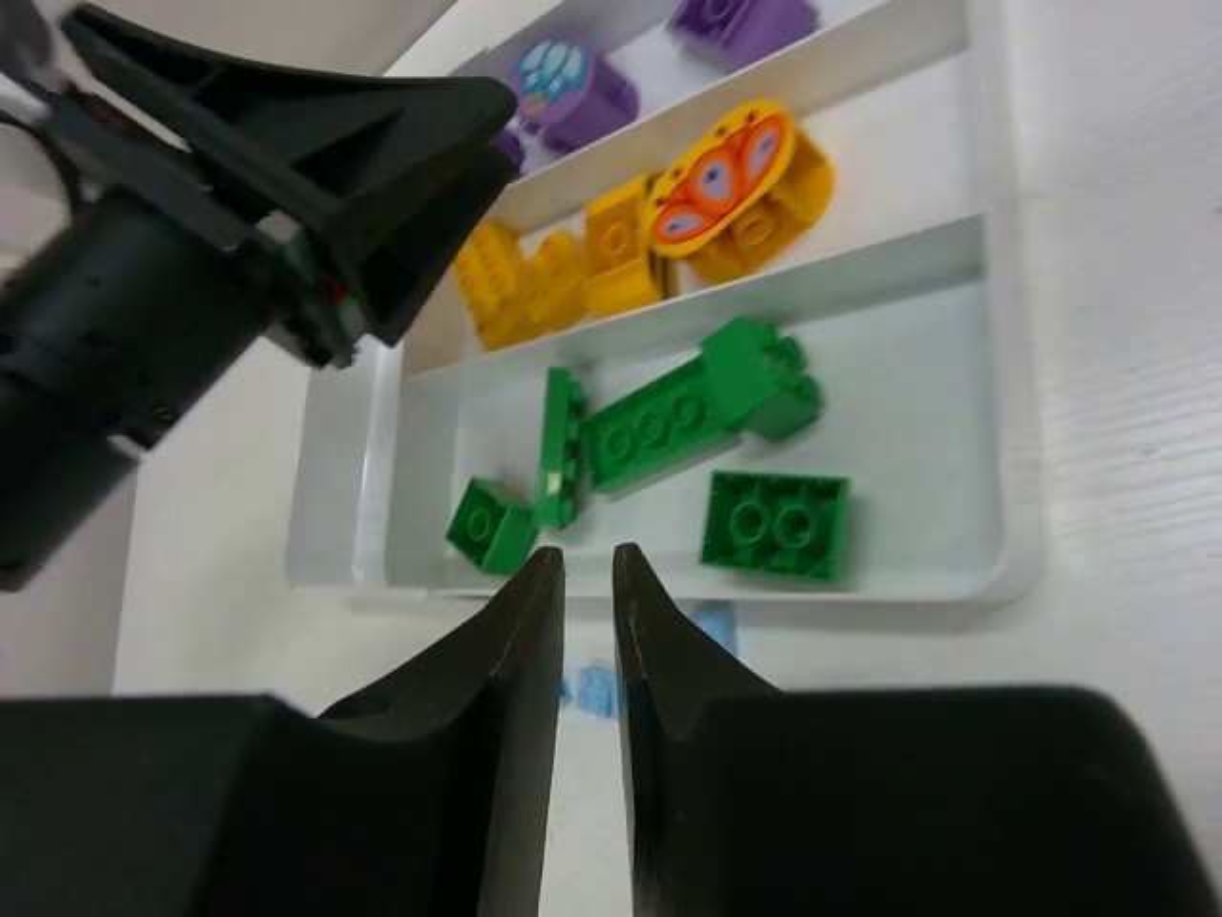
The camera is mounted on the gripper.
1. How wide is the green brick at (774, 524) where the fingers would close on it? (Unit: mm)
approximately 30mm
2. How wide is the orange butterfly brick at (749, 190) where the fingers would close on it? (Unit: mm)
approximately 59mm
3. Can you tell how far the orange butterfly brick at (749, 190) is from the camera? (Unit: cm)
approximately 24.9cm
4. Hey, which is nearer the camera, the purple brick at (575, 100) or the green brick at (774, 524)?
the green brick
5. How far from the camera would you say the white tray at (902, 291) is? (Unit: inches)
approximately 9.4in
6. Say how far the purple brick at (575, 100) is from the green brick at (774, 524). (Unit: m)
approximately 0.204m
